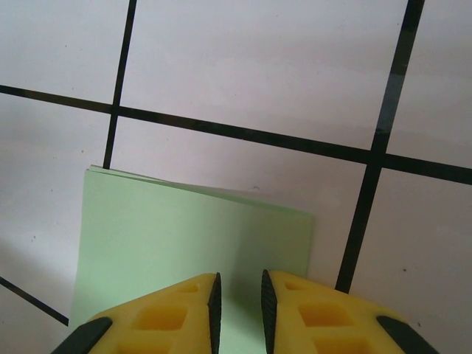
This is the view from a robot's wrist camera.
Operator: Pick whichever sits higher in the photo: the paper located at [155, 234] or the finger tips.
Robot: The paper located at [155, 234] is higher in the photo.
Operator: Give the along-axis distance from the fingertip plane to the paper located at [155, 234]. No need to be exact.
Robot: Close to 2 centimetres.
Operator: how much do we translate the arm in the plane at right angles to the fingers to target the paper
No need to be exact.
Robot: The move is 3 centimetres to the left and 0 centimetres up.
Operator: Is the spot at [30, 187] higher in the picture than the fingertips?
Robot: Yes.
